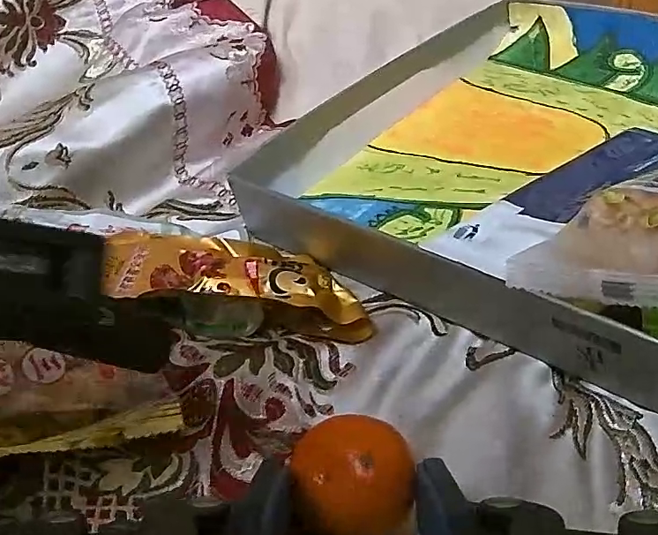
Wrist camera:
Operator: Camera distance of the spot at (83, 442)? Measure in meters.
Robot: Close to 0.193 m.
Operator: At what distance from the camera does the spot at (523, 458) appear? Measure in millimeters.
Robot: The camera is 178 mm from the spot at (523, 458).
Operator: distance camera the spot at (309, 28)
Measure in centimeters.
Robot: Roughly 43.6 cm from the viewpoint.
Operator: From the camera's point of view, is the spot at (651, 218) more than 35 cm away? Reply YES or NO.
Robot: NO
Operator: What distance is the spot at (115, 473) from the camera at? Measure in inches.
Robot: It's roughly 7.5 in from the lens.
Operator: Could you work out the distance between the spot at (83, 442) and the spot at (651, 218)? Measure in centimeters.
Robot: It comes to 18.3 cm.
